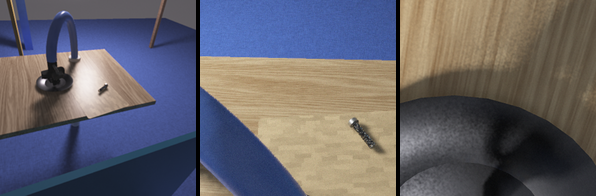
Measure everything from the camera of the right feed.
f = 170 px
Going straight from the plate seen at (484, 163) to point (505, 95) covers 0.048 meters.
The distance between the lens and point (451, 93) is 0.112 meters.
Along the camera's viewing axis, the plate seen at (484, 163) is 0.110 meters out.
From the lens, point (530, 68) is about 0.108 meters away.
